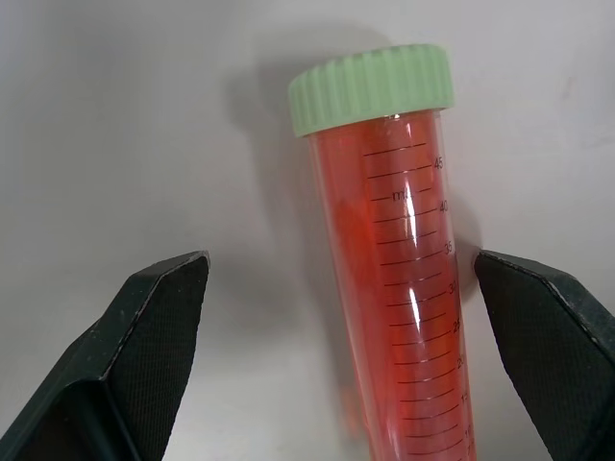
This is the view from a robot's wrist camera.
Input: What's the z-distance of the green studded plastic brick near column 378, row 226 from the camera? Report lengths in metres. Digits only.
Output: not visible
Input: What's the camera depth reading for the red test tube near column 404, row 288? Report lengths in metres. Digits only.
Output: 0.084
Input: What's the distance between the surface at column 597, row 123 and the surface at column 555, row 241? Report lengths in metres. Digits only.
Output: 0.031
